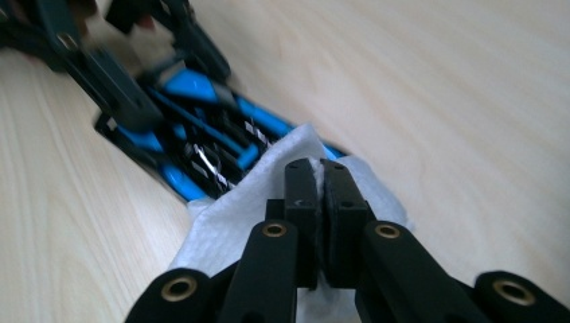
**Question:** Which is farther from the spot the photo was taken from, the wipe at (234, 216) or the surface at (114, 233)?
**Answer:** I think the surface at (114, 233).

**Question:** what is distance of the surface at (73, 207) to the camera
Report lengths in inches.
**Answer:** The depth is 6.4 inches.

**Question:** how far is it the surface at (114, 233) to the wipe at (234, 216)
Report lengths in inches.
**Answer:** About 3.7 inches.

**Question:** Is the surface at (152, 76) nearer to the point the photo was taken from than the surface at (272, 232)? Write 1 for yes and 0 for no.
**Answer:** 0

